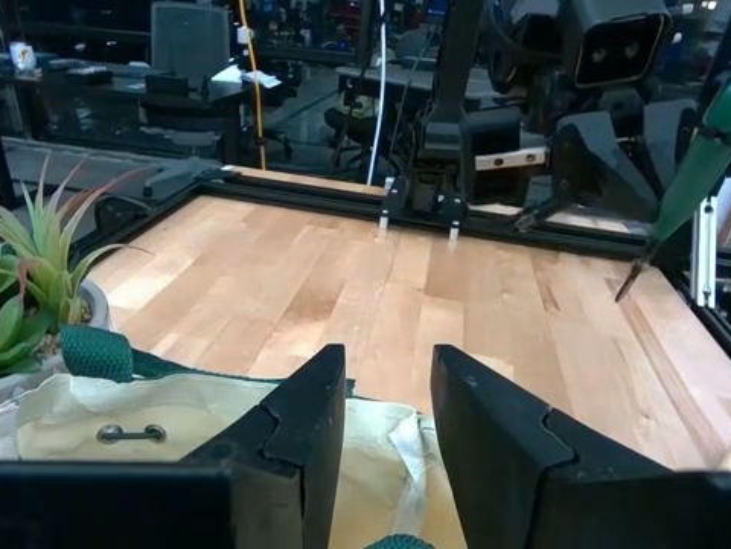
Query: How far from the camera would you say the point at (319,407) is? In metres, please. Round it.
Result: 0.07
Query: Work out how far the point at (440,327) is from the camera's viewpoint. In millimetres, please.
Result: 537
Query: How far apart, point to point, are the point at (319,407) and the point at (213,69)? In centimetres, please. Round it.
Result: 238
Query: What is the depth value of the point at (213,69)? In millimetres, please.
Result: 2163
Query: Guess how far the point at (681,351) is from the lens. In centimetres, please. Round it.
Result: 55
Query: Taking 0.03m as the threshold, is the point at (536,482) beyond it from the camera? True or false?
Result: True
